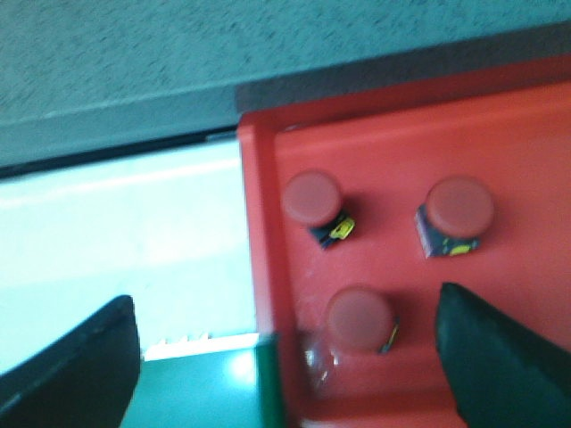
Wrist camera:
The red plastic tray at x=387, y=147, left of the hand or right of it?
Pretty sure it's right.

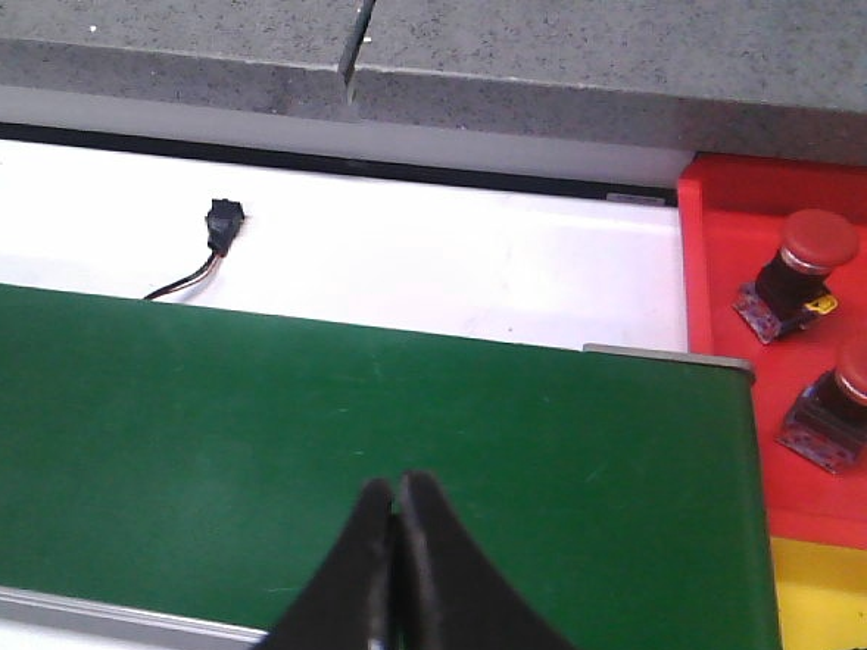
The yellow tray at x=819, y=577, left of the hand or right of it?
Pretty sure it's right.

